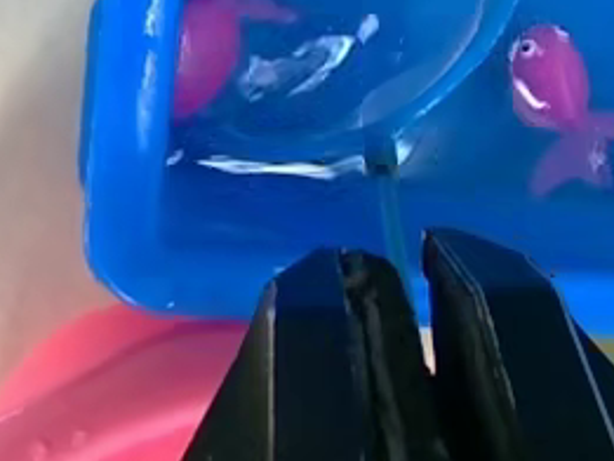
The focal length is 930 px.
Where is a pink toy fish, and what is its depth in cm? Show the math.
Location: (546, 69)
Endpoints: (557, 25), (589, 182)
Size in pixels = √((589 - 557)² + (182 - 25)²) = 160 px
Actual size ≈ 3.5 cm
Depth = focal length · actual size / size in pixels = 930 · 3.5 / 160 = 20.3 cm
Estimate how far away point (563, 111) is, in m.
0.199
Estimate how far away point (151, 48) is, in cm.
12.9
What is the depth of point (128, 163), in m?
0.131
